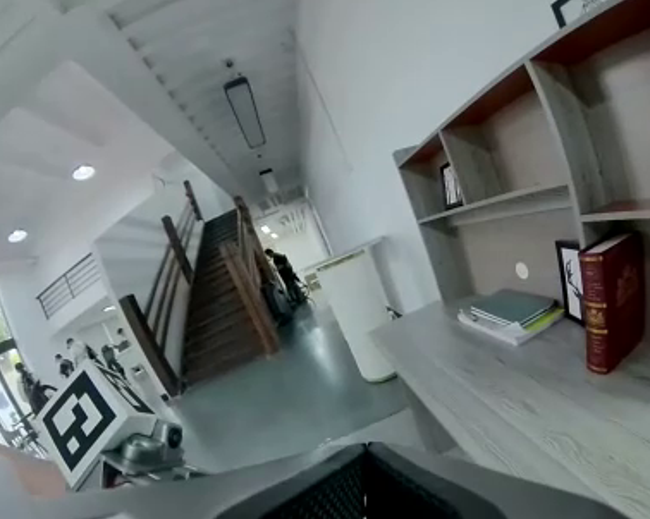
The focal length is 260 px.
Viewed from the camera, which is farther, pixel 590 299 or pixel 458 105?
pixel 458 105

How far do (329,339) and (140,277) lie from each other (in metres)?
2.71

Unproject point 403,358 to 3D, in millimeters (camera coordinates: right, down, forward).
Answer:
(222, 281, 682)

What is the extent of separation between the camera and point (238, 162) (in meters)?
3.81

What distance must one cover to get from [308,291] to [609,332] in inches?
191.92

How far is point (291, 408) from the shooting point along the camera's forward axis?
1490mm

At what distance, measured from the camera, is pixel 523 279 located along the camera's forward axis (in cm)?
64.2

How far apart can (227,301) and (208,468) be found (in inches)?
104.14

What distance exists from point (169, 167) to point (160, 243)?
7.237 ft

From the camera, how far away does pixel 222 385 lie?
2.42 meters

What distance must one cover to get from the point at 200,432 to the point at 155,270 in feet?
9.17

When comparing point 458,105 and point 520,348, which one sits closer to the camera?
point 520,348

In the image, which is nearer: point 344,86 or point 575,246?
point 575,246

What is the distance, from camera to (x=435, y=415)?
403mm

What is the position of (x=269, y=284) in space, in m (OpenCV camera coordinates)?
(-0.873, 0.369, 4.077)

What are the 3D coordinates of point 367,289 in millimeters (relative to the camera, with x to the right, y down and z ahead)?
(223, 157, 1373)

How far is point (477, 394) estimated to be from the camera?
40.1cm

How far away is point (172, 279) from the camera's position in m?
3.98

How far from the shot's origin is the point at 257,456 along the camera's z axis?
3.726 ft

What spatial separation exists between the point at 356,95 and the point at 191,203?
18.235ft

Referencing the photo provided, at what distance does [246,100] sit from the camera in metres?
2.16

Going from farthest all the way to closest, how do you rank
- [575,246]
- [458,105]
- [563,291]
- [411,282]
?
[411,282]
[458,105]
[563,291]
[575,246]

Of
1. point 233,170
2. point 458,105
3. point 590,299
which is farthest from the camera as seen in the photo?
point 233,170
